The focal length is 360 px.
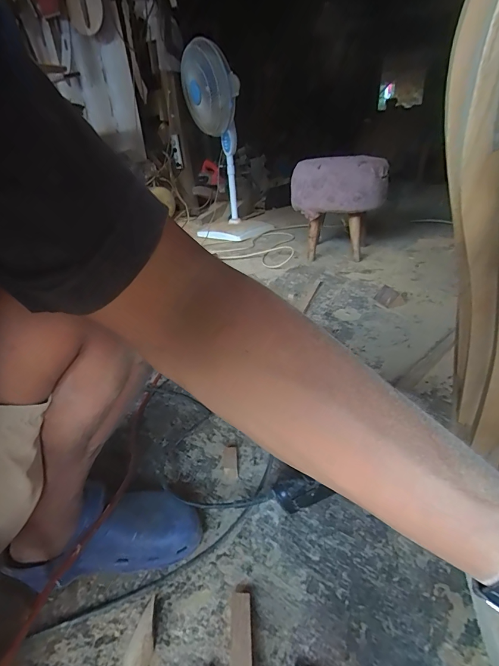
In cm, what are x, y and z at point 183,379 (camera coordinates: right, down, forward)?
(-3.8, 2.7, 20.9)

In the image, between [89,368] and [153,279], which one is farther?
[89,368]

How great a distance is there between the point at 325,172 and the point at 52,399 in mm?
1371

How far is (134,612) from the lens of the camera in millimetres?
447

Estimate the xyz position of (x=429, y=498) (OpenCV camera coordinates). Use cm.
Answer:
(7.5, 6.9, 14.9)

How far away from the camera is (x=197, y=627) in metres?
0.43

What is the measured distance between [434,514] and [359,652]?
0.37m

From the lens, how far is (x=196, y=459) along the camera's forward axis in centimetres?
65.9

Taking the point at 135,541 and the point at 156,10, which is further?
the point at 156,10

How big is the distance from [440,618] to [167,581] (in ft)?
1.09

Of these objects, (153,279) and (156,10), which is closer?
(153,279)

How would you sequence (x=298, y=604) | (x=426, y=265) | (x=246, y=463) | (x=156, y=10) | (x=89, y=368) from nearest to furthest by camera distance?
1. (x=89, y=368)
2. (x=298, y=604)
3. (x=246, y=463)
4. (x=426, y=265)
5. (x=156, y=10)

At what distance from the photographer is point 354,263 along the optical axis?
1609 mm

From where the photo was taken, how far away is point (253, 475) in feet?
2.03

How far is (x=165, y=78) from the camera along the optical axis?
7.726 feet

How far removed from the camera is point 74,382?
0.30 metres

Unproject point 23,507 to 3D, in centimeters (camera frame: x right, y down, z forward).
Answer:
(-22.4, 17.3, 35.6)

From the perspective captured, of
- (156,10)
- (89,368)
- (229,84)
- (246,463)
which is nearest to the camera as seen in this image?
(89,368)

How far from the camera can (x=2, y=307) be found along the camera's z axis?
0.851ft

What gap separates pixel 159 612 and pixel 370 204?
1.47 m

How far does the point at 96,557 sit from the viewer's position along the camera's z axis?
464mm

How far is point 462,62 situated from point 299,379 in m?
0.47

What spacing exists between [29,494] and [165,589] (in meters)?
0.24
